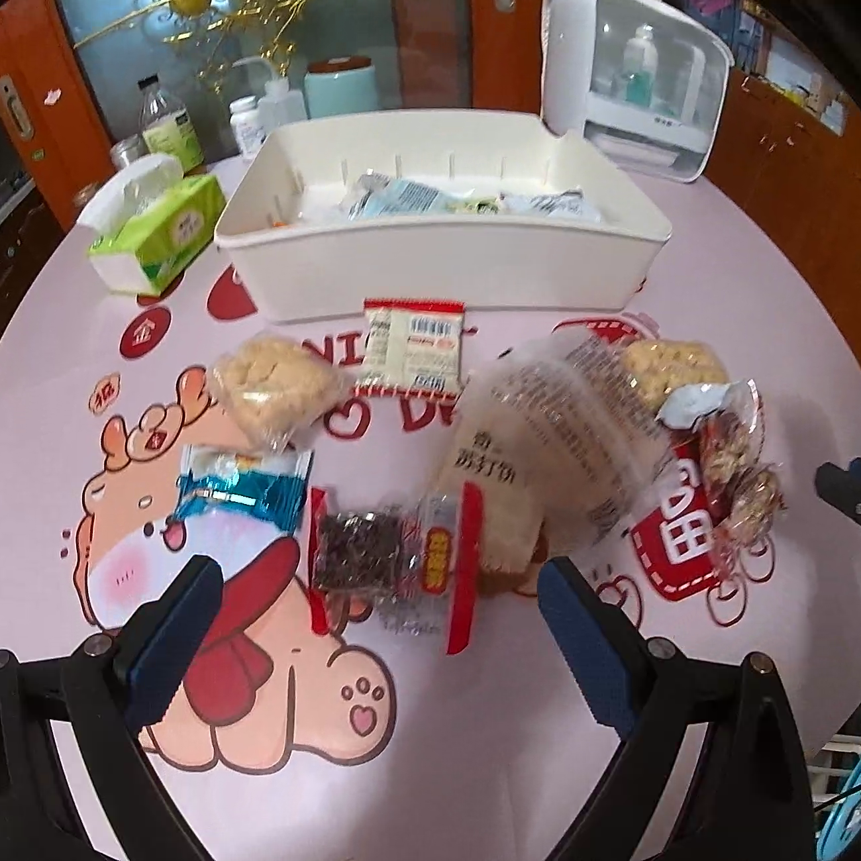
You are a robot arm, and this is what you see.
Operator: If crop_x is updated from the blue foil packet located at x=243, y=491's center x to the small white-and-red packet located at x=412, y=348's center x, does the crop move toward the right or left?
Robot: right
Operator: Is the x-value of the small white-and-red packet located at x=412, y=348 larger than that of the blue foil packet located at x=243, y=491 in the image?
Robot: yes
